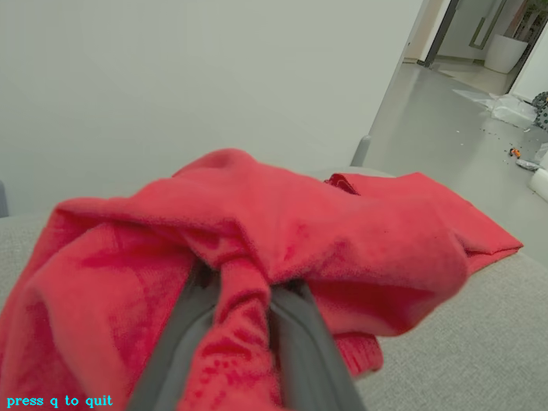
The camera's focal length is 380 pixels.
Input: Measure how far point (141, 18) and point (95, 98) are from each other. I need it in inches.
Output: 5.7 inches
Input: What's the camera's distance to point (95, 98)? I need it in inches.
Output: 23.5 inches
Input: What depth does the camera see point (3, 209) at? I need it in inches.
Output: 23.1 inches
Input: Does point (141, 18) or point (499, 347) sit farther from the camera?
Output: Point (141, 18)
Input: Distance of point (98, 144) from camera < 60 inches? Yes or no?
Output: Yes
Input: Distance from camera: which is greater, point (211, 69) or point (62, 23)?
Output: Point (211, 69)
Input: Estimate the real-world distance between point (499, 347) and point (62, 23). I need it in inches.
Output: 25.5 inches
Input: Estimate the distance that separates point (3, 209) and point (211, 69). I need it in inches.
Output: 17.3 inches
